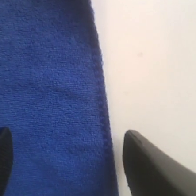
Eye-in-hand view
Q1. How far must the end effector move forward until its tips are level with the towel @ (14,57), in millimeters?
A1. ~30 millimeters

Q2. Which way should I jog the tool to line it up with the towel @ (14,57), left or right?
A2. left

